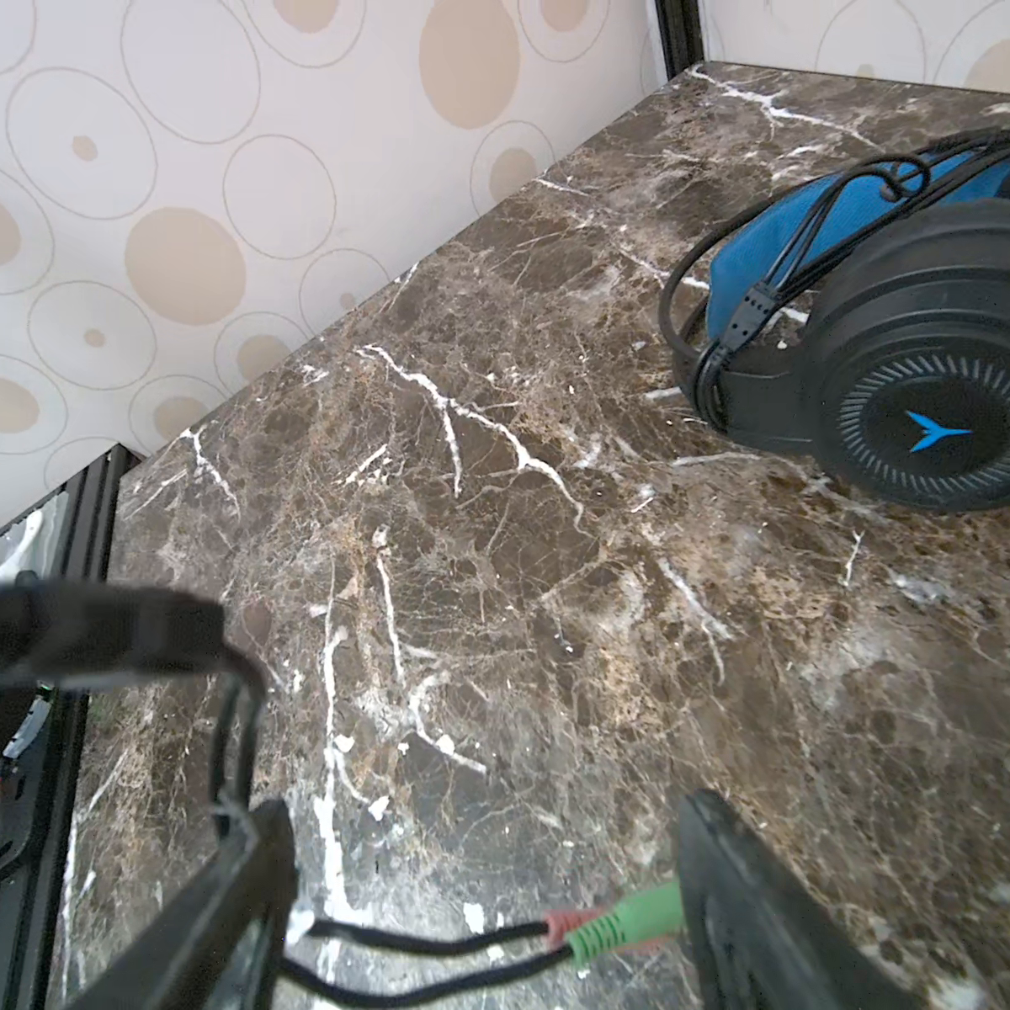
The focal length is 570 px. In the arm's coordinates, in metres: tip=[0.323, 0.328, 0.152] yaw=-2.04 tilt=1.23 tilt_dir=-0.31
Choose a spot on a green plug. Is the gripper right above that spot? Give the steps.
Green plug: at (650, 913)
Where the gripper would land: (646, 930)
Gap right in the image ≈ 0.002 m
Gap up in the image ≈ 0.004 m
Image right, in the arm's axes = (cos(yaw), sin(yaw)) = (cos(-2.04), sin(-2.04)) = (-0.452, -0.892)
Image up, in the arm's axes = (-sin(yaw), cos(yaw)) = (0.892, -0.452)
Move = gap right · image right + gap up · image up = 0.002 · (-0.452, -0.892) + 0.004 · (0.892, -0.452) = (0.003, -0.004) m
New position = tip + move = (0.323, 0.328) + (0.003, -0.004) = (0.326, 0.324) m
Distance to move = √(0.003² + (-0.004)²) = 0.005 m
Lined up (within 0.02 m)? 0.005 < 0.02, so yes
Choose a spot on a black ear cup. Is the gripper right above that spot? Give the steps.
Black ear cup: at (980, 334)
Where the gripper would land: (646, 930)
Gap right in the image ≈ 0.141 m
Gap up in the image ≈ 0.121 m
Image right, in the arm's axes = (cos(yaw), sin(yaw)) = (cos(-2.04), sin(-2.04)) = (-0.452, -0.892)
Image up, in the arm's axes = (-sin(yaw), cos(yaw)) = (0.892, -0.452)
Move = gap right · image right + gap up · image up = 0.141 · (-0.452, -0.892) + 0.121 · (0.892, -0.452) = (0.044, -0.180) m
New position = tip + move = (0.323, 0.328) + (0.044, -0.180) = (0.367, 0.148) m
Distance to move = √(0.044² + (-0.180)²) = 0.185 m
Lined up (within 0.02 m)? 0.185 ≥ 0.02, so no
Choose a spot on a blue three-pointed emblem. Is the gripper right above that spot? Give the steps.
Blue three-pointed emblem: at (936, 433)
Where the gripper would land: (646, 930)
Gap right in the image ≈ 0.131 m
Gap up in the image ≈ 0.117 m
Image right, in the arm's axes = (cos(yaw), sin(yaw)) = (cos(-2.04), sin(-2.04)) = (-0.452, -0.892)
Image up, in the arm's axes = (-sin(yaw), cos(yaw)) = (0.892, -0.452)
Move = gap right · image right + gap up · image up = 0.131 · (-0.452, -0.892) + 0.117 · (0.892, -0.452) = (0.045, -0.170) m
New position = tip + move = (0.323, 0.328) + (0.045, -0.170) = (0.368, 0.158) m
Distance to move = √(0.045² + (-0.170)²) = 0.176 m
Lined up (within 0.02 m)? 0.176 ≥ 0.02, so no
